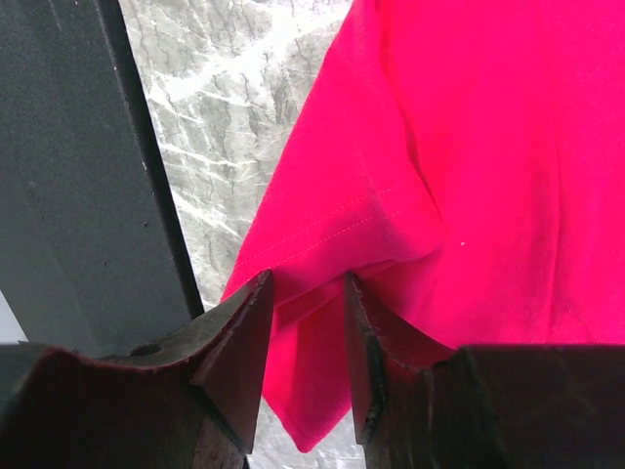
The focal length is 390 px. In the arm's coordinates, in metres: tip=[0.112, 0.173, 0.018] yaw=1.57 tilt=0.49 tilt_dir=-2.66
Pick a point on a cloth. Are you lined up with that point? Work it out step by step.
Cloth: pixel (450, 170)
Where the gripper would land: (306, 280)
Gap right in the picture ≈ 0.048 m
Gap up in the picture ≈ 0.045 m
Picture right, in the arm's axes = (cos(yaw), sin(yaw)) = (cos(1.57), sin(1.57)) = (0.001, 1.000)
Picture up, in the arm's axes = (-sin(yaw), cos(yaw)) = (-1.000, 0.001)
Move = gap right × picture right + gap up × picture up = 0.048 × (0.001, 1.000) + 0.045 × (-1.000, 0.001) = (-0.045, 0.048) m
Goal = tip + move = (0.112, 0.173) + (-0.045, 0.048) = (0.067, 0.221) m
Length of the move = √((-0.045)² + 0.048²) = 0.066 m
Lined up (within 0.02 m)? 0.066 ≥ 0.02, so no
